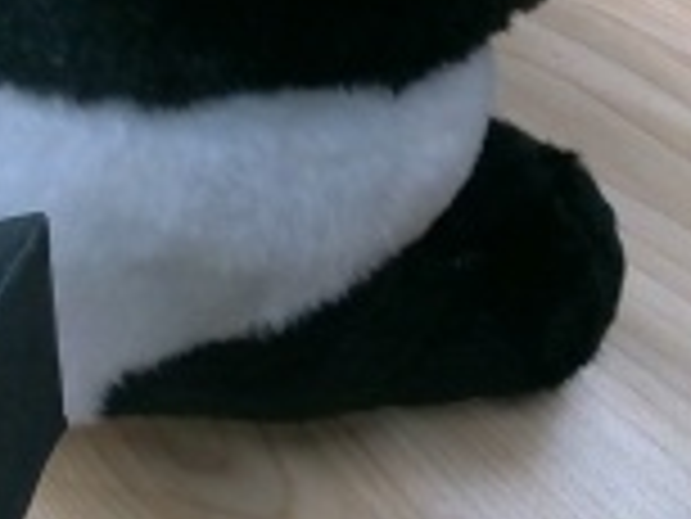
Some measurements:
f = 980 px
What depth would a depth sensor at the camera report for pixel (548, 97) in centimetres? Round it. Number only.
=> 22
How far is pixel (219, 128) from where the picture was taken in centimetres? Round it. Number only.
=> 12
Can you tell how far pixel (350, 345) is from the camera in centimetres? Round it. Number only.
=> 14
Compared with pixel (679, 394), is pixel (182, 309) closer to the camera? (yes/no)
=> yes
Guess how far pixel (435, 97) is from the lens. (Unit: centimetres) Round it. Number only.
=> 13
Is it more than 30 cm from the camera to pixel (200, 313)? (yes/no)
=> no
